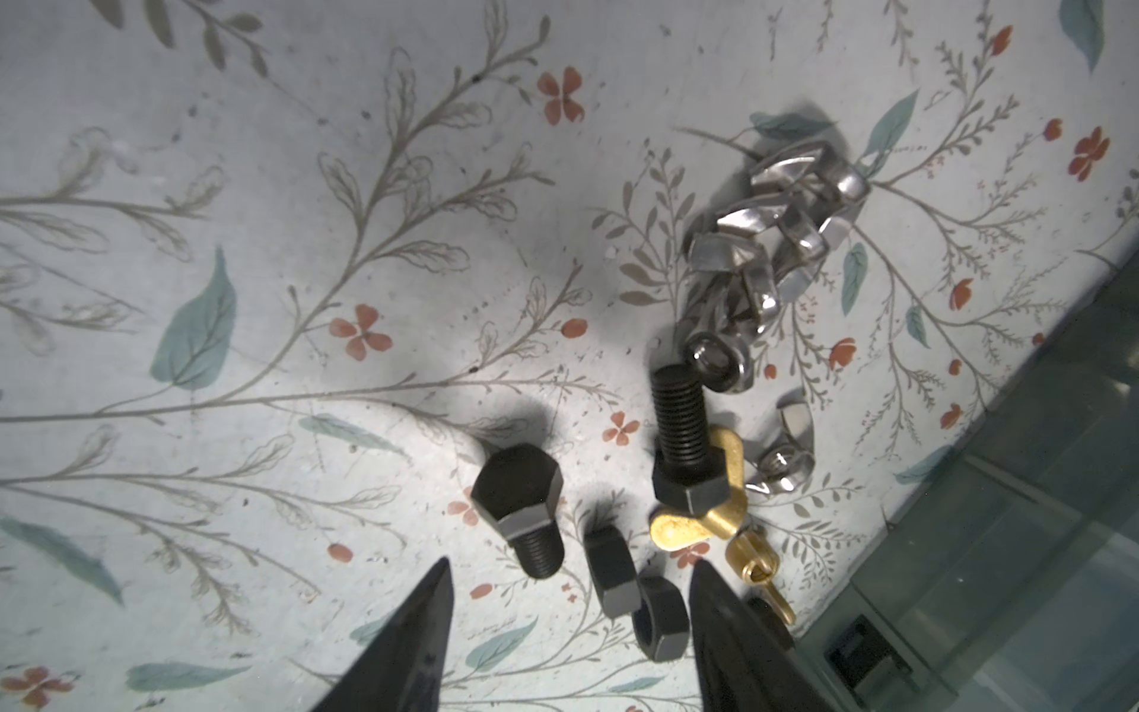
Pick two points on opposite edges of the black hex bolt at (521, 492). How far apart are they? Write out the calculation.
Real size: about 3.7 cm
Opposite edges: (493, 455), (564, 547)
Size in the image = sqrt((564 - 493)^2 + (547 - 455)^2) = 116 px
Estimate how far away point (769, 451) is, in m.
0.156
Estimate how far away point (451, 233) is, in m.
0.102
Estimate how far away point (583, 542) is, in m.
0.149
